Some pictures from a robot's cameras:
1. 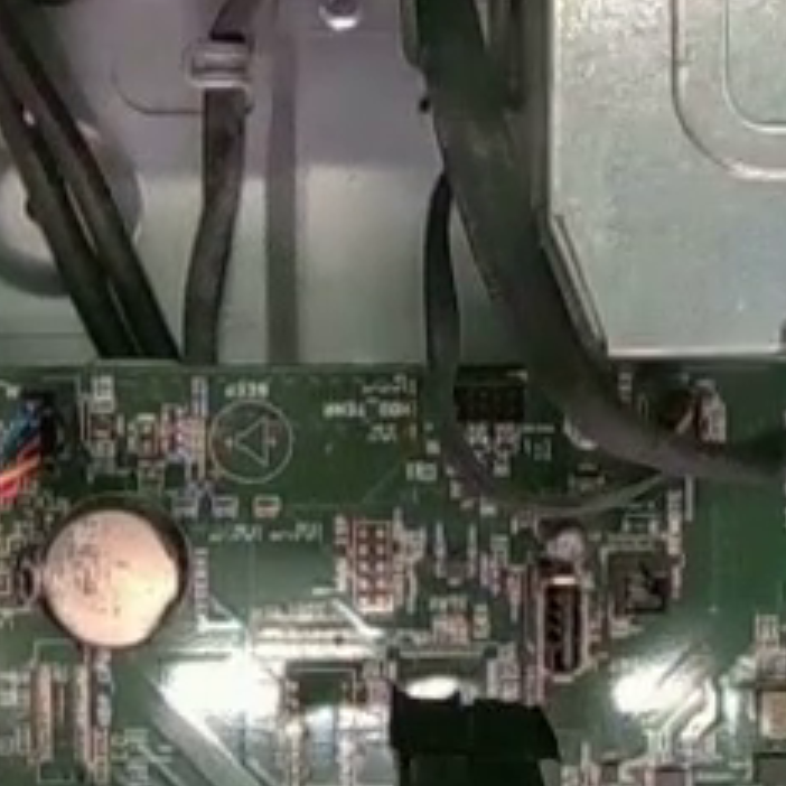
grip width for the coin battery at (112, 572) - 0.8 inches
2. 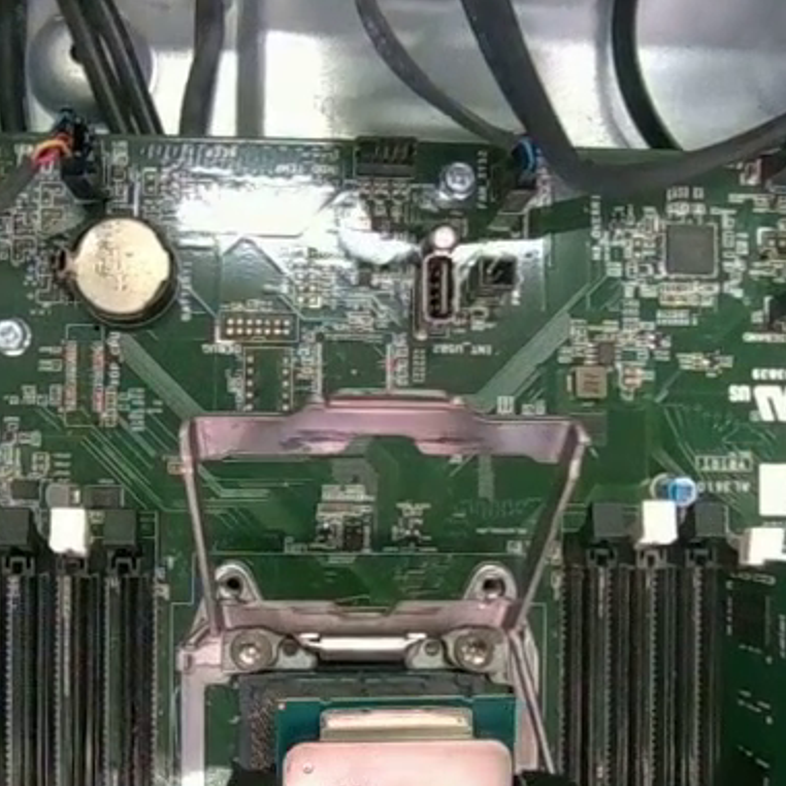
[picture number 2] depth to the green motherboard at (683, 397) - 7.1 inches
